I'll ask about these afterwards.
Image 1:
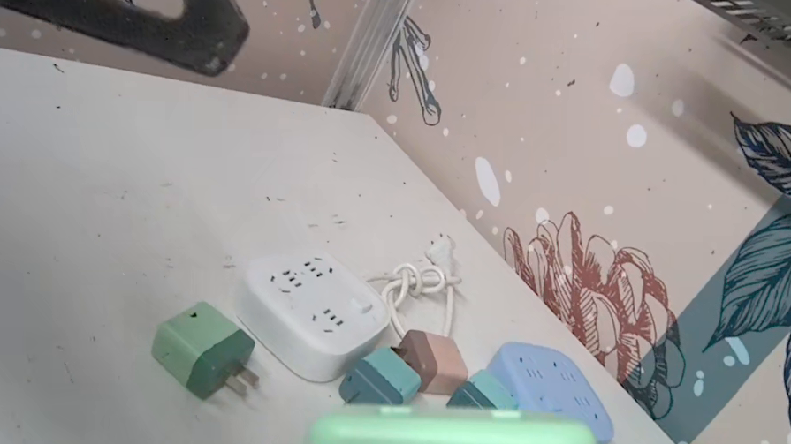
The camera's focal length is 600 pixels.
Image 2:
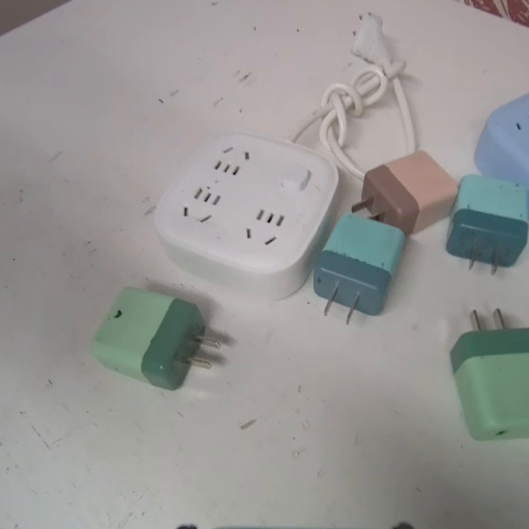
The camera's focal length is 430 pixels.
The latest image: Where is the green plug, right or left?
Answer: right
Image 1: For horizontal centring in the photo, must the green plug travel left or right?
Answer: right
